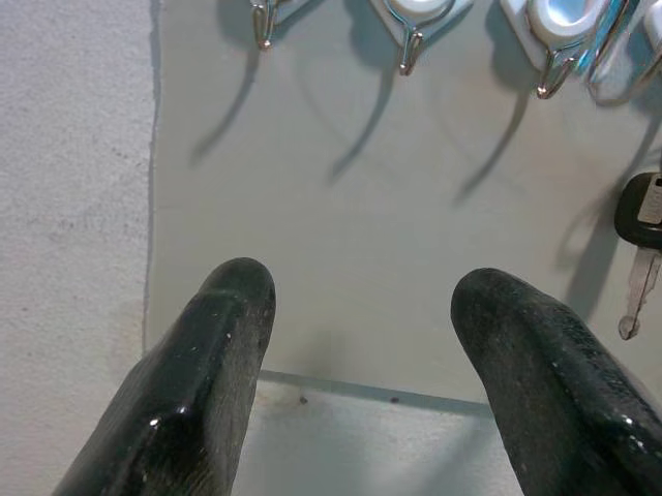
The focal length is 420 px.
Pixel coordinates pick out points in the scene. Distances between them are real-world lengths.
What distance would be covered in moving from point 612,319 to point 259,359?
20.6cm

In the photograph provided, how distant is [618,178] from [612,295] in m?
0.060

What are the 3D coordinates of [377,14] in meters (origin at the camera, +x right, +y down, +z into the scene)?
(0.018, -0.102, 0.185)

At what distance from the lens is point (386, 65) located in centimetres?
19.0

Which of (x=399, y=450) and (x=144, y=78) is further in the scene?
(x=399, y=450)

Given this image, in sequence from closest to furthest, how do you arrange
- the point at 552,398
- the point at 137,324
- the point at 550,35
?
the point at 552,398
the point at 550,35
the point at 137,324

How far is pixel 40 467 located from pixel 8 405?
48 millimetres

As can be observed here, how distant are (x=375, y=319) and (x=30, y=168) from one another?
19.5cm

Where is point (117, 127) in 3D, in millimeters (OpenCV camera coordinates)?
(-108, -58, 206)

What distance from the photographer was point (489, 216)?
0.674 feet

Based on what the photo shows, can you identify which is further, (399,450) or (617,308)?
(399,450)

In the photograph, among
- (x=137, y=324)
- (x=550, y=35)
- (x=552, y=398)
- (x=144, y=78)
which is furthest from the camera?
(x=137, y=324)

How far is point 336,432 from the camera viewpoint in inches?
9.84

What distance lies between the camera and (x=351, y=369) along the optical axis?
0.772ft

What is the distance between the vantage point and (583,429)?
5.7cm

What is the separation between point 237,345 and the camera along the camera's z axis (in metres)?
0.070

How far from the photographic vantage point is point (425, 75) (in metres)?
0.190

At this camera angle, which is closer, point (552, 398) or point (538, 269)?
point (552, 398)

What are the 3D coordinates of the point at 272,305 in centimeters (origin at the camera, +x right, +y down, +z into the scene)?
(-1.4, 1.4, 9.6)

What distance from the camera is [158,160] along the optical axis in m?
0.208

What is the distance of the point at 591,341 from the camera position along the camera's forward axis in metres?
0.066

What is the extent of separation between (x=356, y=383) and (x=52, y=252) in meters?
0.182

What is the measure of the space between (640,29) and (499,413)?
0.191 metres
